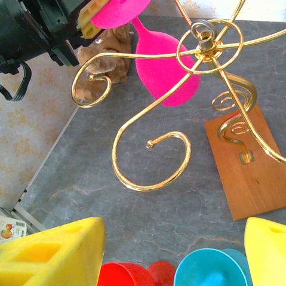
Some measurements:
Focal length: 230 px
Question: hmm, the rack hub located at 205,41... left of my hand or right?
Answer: Right

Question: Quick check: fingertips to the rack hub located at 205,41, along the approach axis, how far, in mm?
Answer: 138 millimeters

